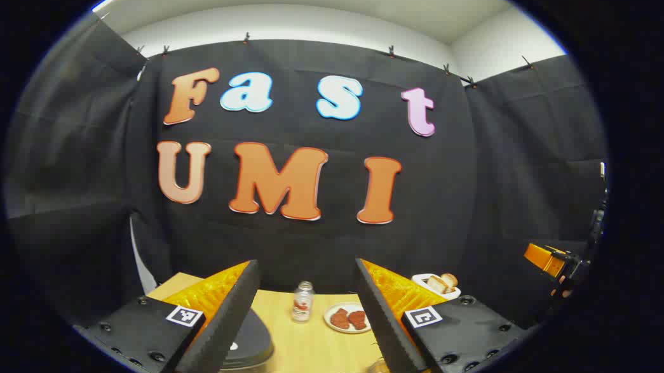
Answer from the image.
<question>How distant is the spot at (198,89) from the white plate near (347,318), in m? Leave out the unit.</question>
<answer>1.262</answer>
<question>Say whether the white plate near (347,318) sits closer to the lens than the spot at (440,85) does.</question>
<answer>yes</answer>
<question>How far off is the spot at (197,124) from the spot at (206,231), in m? Leave out the unit.</question>
<answer>0.541</answer>
<question>camera to the spot at (206,231) distance pls
I need it in m. Leave out the unit.</question>
<answer>0.732</answer>
<question>How far back from the lens is the spot at (298,259), in m? Leave out the unit.</question>
<answer>0.761</answer>
<question>distance camera the spot at (248,181)
I need it in m. Leave out the unit.</question>
<answer>0.737</answer>
<question>Depth reading at the spot at (197,124), in m? Leave out the unit.</question>
<answer>0.707</answer>
<question>From the viewpoint of this shot, is the spot at (361,251) under 1.2 meters away?</question>
<answer>yes</answer>
